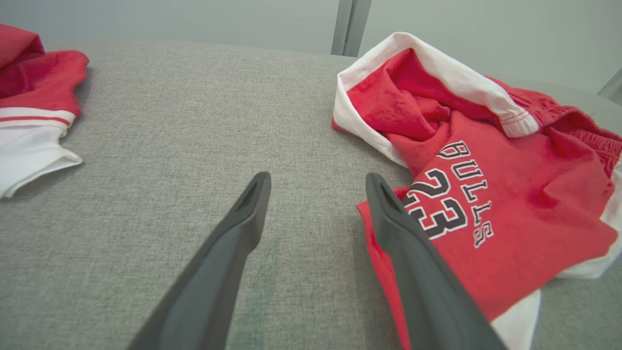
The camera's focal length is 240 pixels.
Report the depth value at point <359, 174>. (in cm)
~17.2 cm.
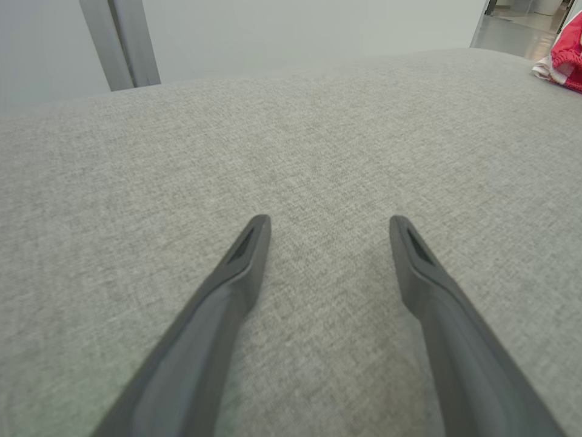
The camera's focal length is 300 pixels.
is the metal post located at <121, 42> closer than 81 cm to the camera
Yes.
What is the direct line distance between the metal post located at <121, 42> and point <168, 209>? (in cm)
~45.8 cm.
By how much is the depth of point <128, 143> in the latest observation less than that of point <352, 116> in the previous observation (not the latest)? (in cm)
3.0 cm.
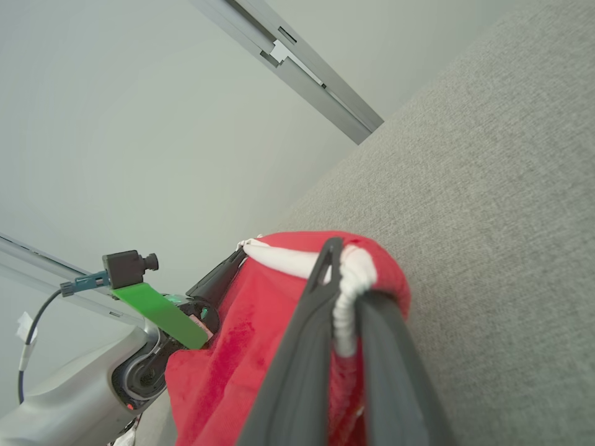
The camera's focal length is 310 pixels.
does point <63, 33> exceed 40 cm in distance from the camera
Yes.
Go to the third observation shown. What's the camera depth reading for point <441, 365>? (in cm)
~10.9 cm.
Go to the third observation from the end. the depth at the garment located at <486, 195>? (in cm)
~13.6 cm.
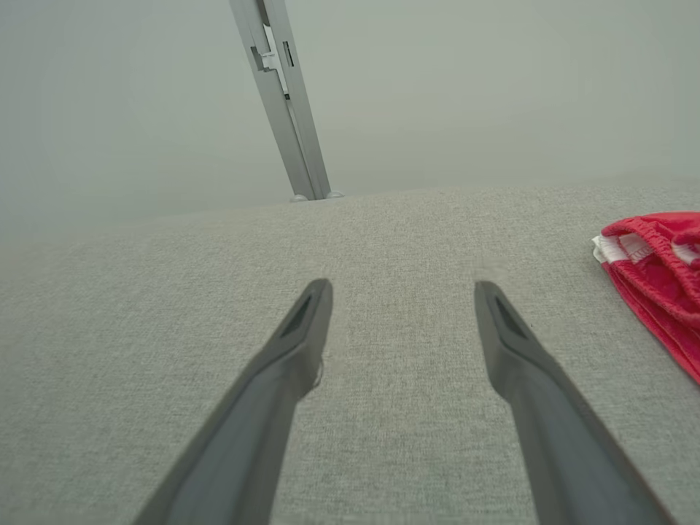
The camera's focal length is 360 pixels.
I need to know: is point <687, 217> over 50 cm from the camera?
No.
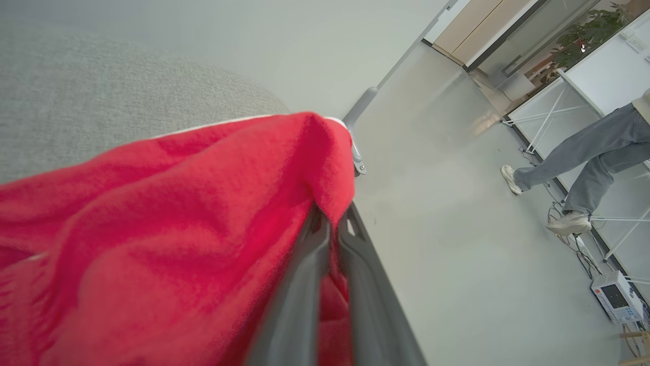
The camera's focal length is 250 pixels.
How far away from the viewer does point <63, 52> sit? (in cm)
~16.8 cm.
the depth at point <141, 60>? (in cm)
~20.5 cm.
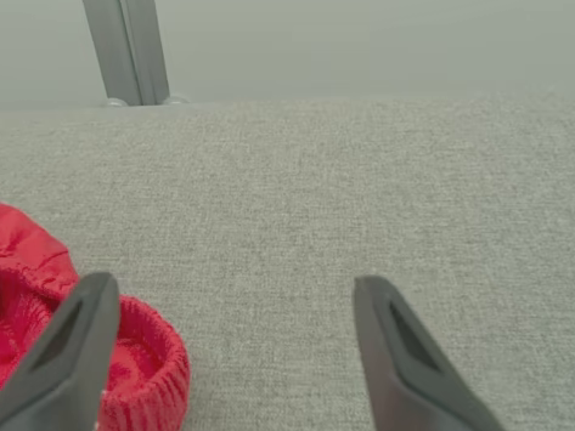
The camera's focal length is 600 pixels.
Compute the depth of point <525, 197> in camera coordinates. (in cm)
~26.7 cm.
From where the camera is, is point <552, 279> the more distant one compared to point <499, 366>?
Yes.
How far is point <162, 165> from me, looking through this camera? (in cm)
~30.0 cm.
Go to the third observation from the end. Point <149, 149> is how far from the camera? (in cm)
~69.9 cm.
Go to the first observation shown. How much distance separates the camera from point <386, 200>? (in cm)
~8.8 cm.
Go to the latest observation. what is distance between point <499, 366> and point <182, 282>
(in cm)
~11.2 cm.
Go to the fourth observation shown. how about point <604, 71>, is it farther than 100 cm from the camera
No.
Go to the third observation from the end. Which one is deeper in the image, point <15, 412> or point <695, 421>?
Point <15, 412>.
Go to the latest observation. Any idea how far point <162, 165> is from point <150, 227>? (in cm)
~5.6 cm.
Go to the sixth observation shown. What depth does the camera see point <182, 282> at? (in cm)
~22.4 cm.
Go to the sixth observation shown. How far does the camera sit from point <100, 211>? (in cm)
~26.5 cm.
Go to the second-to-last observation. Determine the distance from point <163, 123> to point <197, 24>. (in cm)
~35.3 cm.
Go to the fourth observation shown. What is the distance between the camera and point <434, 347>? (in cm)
~20.3 cm.
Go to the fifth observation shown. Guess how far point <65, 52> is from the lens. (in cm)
~16.9 cm.
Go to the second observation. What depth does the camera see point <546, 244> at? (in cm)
~10.7 cm.
